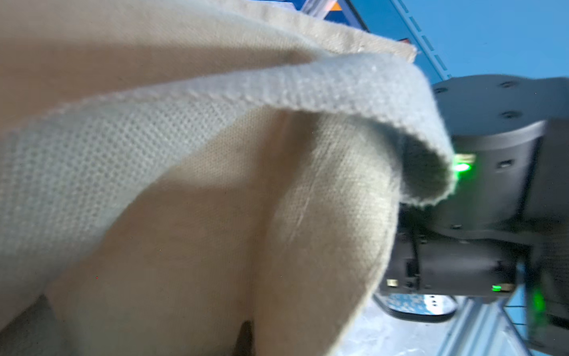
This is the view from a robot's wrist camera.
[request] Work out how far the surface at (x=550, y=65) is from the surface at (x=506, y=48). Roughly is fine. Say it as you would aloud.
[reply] Seven centimetres.
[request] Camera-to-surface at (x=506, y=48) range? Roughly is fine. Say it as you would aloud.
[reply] Forty-nine centimetres.
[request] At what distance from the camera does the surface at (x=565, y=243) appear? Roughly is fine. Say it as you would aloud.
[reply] Thirteen centimetres.
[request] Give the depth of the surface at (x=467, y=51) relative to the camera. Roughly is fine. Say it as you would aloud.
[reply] Fifty-three centimetres.
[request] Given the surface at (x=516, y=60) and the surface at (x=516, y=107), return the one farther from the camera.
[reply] The surface at (x=516, y=60).
